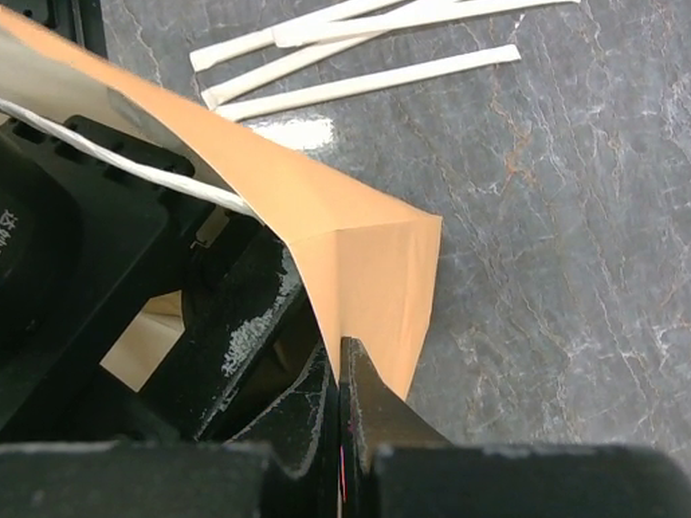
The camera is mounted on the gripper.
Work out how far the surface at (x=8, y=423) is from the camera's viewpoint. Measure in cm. 9.8
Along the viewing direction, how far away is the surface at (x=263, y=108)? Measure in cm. 40.5
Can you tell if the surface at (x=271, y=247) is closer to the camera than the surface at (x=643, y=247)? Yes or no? yes
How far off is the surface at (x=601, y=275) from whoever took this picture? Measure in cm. 41.1
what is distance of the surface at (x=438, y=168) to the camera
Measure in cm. 40.9
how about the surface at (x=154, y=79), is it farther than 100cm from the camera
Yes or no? no
